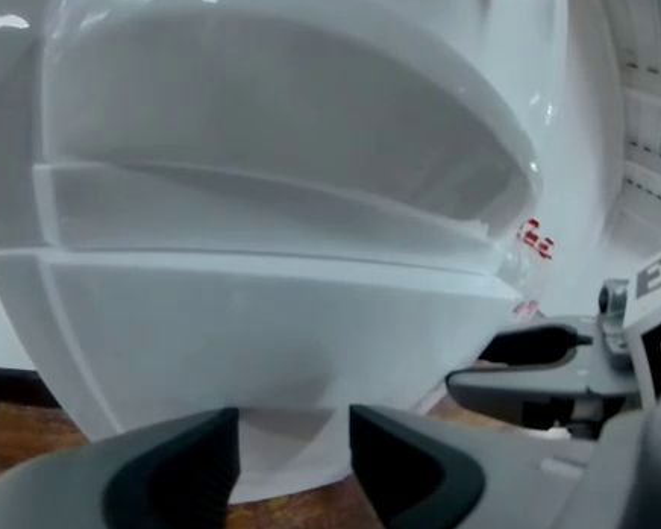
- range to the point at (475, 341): 6 inches
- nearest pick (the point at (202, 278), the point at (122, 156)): the point at (122, 156)
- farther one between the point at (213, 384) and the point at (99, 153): the point at (213, 384)
